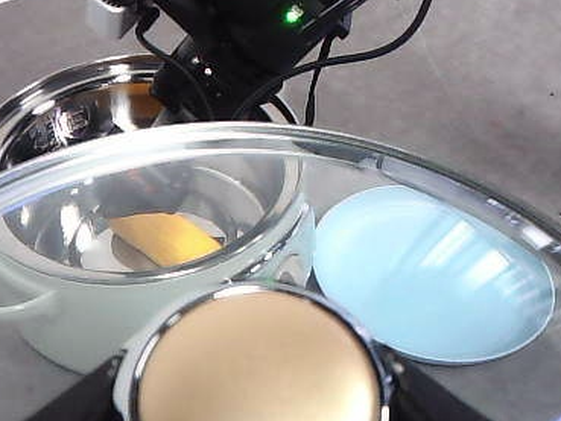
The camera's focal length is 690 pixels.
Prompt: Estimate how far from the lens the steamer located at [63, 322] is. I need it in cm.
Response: 44

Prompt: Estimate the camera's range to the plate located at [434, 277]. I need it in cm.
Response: 55

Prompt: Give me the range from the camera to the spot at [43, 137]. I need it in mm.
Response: 532

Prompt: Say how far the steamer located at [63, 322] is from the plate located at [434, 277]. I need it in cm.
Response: 29

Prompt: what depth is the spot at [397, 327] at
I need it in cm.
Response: 53

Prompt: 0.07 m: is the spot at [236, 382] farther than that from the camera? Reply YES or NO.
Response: YES

